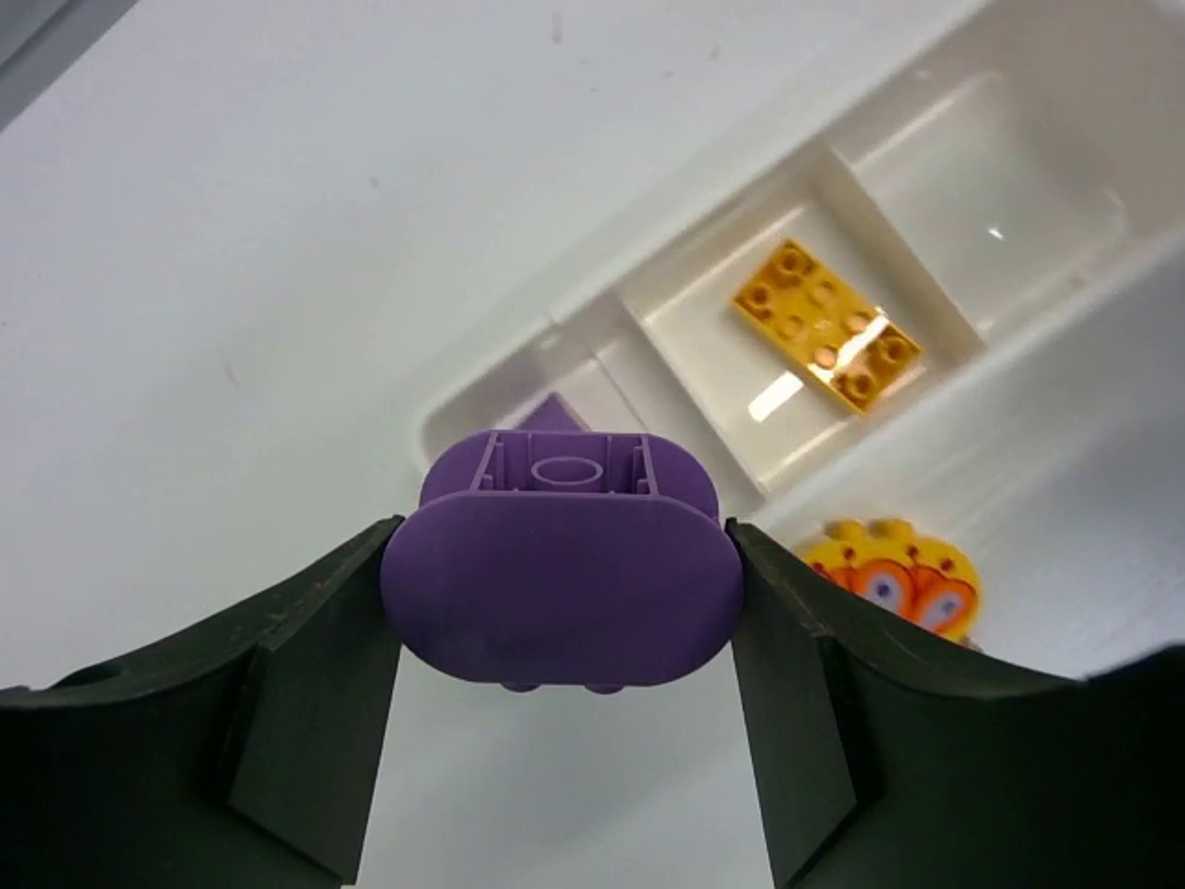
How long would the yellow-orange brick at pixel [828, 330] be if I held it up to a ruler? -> About 2.4 inches
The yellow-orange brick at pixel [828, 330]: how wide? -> About 1.3 inches
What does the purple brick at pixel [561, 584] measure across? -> About 2.3 inches
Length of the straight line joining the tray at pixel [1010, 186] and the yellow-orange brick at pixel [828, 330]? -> About 3.5 inches
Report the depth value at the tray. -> About 10.4 inches
